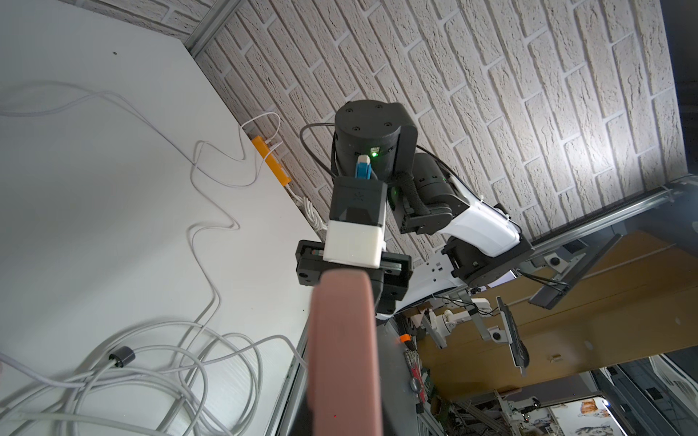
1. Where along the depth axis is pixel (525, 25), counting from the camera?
Depth: 556 mm.
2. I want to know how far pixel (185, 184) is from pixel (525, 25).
Estimated: 793 mm.
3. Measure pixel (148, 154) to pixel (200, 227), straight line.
Looks like 139 mm.
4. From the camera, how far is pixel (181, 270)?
Roughly 375 mm.
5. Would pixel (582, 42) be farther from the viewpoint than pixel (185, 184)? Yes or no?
Yes.
